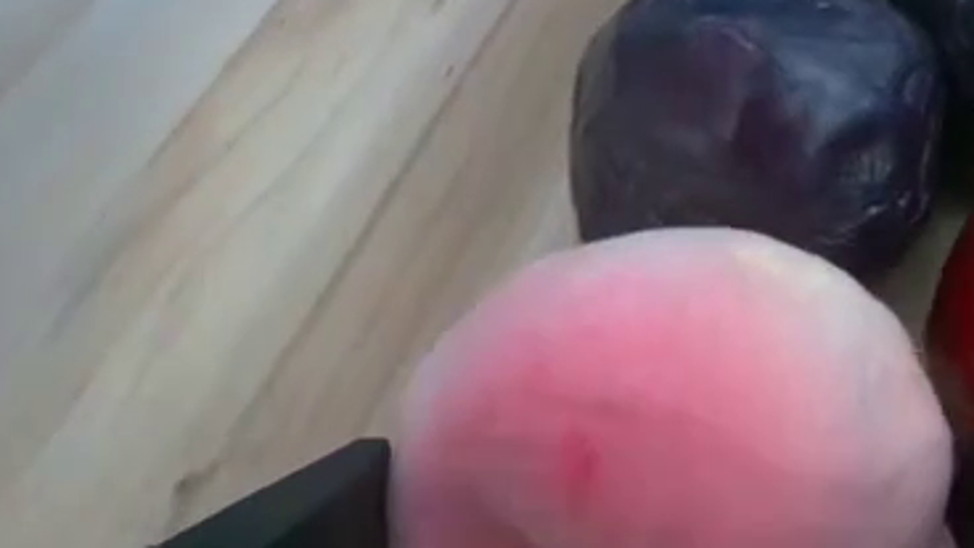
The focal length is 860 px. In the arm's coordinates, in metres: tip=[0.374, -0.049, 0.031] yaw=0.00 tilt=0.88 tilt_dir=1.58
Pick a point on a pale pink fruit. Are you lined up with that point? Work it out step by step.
Pale pink fruit: pixel (670, 454)
Going straight down, the gripper lands at: (688, 478)
Error right in the image ≈ -0.004 m
Error up in the image ≈ -0.005 m (as if seen from straight overhead; perspective puts the point's pixel above the landing spot)
Image right, in the arm's axes = (cos(yaw), sin(yaw)) = (cos(0.00), sin(0.00)) = (1.000, 0.000)
Image up, in the arm's axes = (-sin(yaw), cos(yaw)) = (0.000, 1.000)
Move = error right * image right + error up * image up = -0.004 * (1.000, 0.000) + (-0.005) * (0.000, 1.000) = (-0.004, -0.005) m
Goal = tip + move = (0.374, -0.049) + (-0.004, -0.005) = (0.370, -0.054) m
Length of the move = sqrt((-0.004)^2 + (-0.005)^2) = 0.006 m
Lined up (within 0.02 m)? 0.006 < 0.02, so yes
